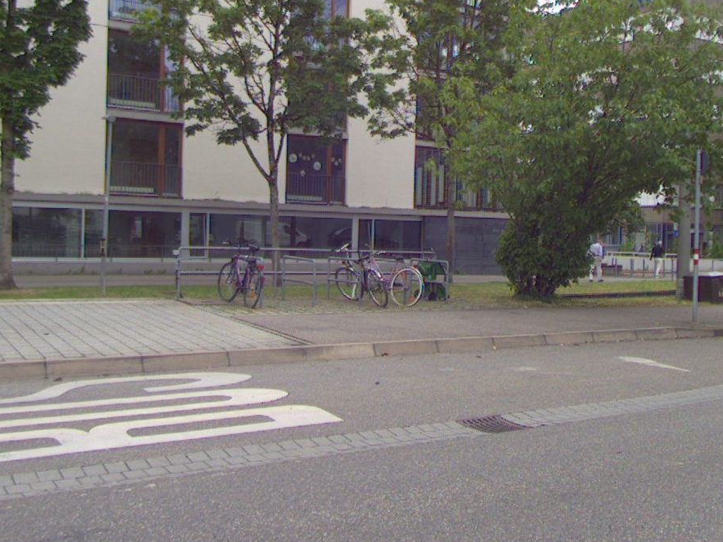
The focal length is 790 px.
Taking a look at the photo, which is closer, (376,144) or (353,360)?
(353,360)

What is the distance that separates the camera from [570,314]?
44.3ft

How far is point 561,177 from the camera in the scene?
49.9 ft

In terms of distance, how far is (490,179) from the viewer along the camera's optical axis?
1429cm

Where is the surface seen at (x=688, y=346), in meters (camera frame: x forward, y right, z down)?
(11.61, 4.66, 1.02)

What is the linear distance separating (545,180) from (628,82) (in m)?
2.42

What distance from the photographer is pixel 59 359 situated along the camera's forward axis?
7911 mm

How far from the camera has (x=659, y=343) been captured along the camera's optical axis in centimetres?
1165

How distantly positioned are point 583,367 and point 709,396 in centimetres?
160

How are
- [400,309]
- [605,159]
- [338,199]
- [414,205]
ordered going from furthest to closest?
[414,205] → [338,199] → [605,159] → [400,309]

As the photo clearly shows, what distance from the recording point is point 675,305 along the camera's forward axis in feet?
54.1

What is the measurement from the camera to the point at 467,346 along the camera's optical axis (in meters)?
10.7

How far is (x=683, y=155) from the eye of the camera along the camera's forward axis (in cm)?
1444

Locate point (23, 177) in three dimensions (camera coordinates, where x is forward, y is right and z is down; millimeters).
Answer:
(23418, -10231, -2726)

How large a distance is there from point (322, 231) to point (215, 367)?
161 ft

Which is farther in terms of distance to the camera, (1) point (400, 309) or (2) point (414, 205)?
(2) point (414, 205)

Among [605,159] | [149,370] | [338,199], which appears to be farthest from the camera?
[338,199]

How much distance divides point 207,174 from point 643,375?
19839 millimetres

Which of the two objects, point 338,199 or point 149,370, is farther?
point 338,199

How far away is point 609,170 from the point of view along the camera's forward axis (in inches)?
644

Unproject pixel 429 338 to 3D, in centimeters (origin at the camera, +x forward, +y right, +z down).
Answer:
(1056, 89, 86)

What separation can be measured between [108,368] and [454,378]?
361 cm

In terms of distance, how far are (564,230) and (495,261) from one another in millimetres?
1517
